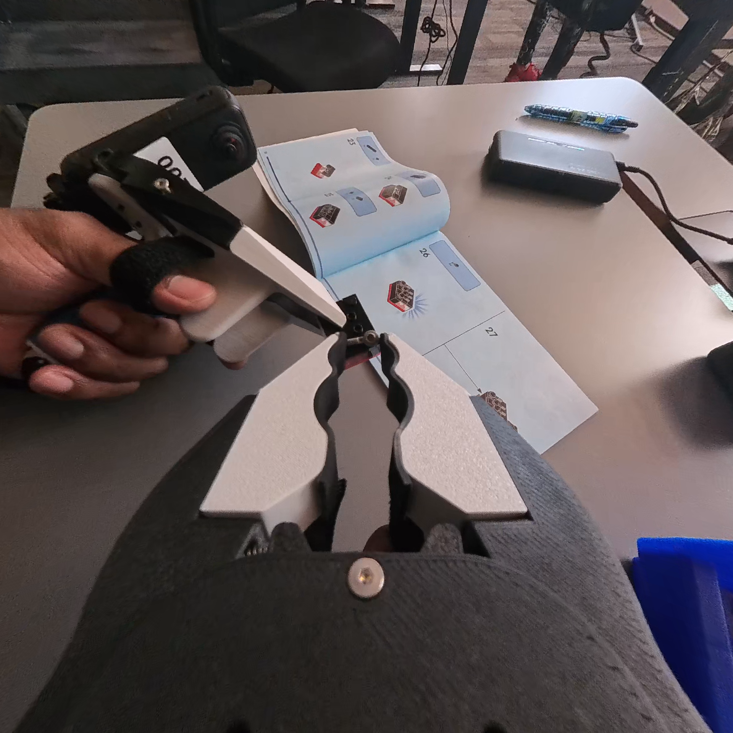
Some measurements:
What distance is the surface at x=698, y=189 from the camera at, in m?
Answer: 0.351 m
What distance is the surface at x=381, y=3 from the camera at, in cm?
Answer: 242.7 cm
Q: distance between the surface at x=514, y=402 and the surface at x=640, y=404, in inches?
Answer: 3.9 in
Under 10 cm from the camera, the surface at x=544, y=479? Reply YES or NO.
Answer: YES
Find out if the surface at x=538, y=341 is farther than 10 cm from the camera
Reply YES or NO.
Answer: YES
